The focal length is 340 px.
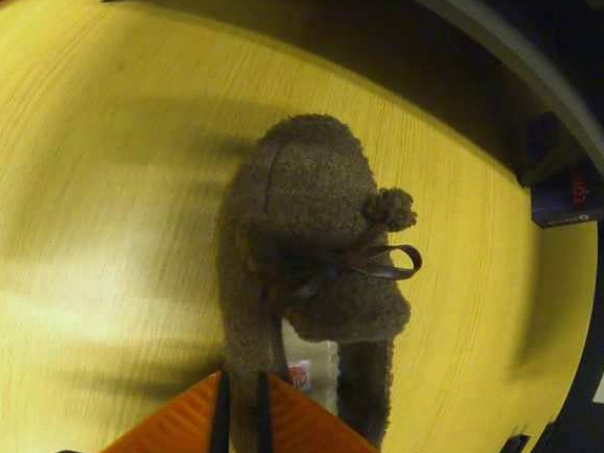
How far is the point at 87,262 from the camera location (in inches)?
5.77

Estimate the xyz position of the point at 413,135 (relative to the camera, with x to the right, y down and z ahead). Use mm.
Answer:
(93, -84, 257)

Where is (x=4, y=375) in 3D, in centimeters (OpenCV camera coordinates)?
(-16.3, 9.5, 11.4)

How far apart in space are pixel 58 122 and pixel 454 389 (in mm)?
383

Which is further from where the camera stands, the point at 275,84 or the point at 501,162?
the point at 501,162

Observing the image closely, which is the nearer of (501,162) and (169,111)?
(169,111)

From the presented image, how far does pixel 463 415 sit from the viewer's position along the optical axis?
10.21 inches

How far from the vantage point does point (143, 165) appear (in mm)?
166

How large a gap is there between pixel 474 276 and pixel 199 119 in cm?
26.1

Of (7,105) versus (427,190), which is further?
(427,190)

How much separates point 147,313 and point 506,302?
32.6 cm

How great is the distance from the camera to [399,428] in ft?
0.73

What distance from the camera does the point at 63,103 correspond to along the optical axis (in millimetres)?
150

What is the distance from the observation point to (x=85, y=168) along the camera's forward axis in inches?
5.98

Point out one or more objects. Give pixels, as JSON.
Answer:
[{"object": "shoe", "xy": [313, 249]}]

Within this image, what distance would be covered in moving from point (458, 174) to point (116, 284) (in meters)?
0.28

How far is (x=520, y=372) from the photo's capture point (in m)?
0.31

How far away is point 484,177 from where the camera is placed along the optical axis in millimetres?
293
